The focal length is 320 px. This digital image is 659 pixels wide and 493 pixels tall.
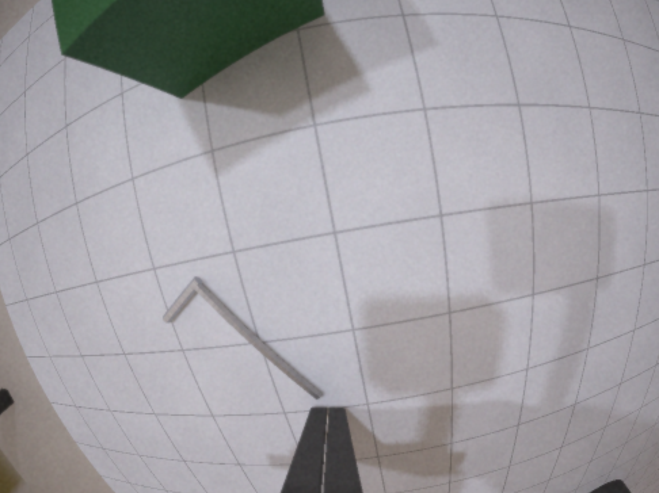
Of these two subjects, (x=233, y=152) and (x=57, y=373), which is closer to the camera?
(x=233, y=152)

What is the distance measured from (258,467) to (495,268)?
14.8cm

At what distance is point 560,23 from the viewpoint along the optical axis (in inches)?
3.20

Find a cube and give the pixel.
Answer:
(178, 4)

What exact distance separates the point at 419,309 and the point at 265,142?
79 millimetres

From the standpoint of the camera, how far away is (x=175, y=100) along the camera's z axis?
0.099m

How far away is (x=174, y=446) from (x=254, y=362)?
0.280 ft

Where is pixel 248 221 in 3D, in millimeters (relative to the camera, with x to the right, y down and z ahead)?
(-28, -9, 107)

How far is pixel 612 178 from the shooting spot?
0.093m

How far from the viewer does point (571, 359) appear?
0.111m

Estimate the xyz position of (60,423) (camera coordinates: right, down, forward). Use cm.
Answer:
(-175.1, 107.3, 128.0)

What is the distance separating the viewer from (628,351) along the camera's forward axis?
10.9cm

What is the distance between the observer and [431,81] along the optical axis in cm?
9.3

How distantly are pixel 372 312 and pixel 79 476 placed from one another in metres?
2.911

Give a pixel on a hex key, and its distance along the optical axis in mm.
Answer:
(239, 327), 112 mm

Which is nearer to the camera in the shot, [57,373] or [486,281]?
[486,281]

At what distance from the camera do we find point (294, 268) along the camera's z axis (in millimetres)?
109

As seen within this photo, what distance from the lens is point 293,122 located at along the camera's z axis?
9.9 cm

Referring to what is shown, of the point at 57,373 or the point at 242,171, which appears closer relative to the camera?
the point at 242,171
